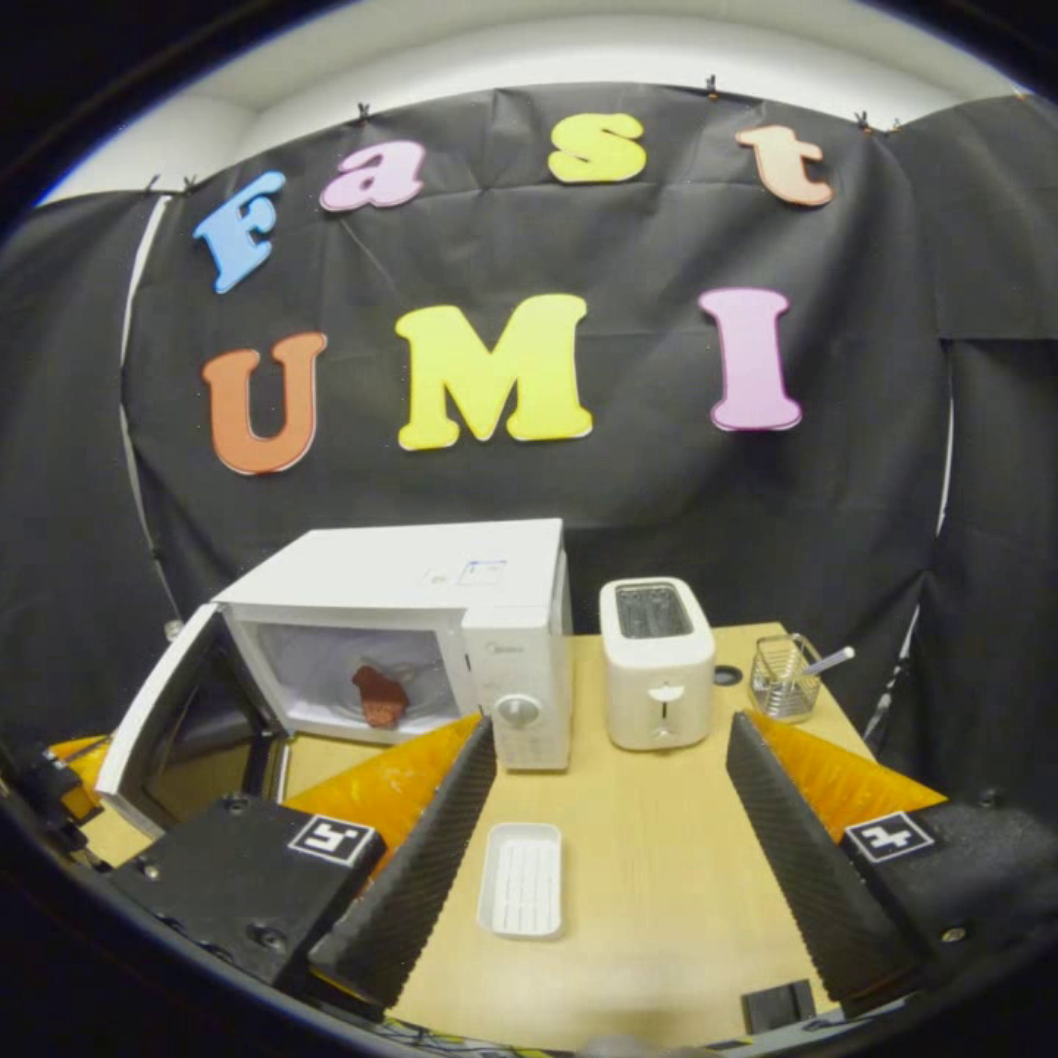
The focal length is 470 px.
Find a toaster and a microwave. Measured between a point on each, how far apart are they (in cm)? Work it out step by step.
Toaster: pixel (657, 661), depth ≈ 47.7 cm
Microwave: pixel (412, 588), depth ≈ 46.3 cm
Offset in the image plane ≈ 27.1 cm
Depth offset = 47.7 - 46.3 = 1.4 cm
Total distance = sqrt(offset in the image plane^2 + depth offset^2) = sqrt(27.1^2 + 1.4^2) = 27.1 cm
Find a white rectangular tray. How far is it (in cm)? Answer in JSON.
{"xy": [522, 879], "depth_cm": 32.3}
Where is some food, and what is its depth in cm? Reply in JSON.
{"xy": [378, 694], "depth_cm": 54.8}
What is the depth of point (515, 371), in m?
0.802
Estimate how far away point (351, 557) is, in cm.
54.9
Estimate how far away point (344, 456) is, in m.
0.818
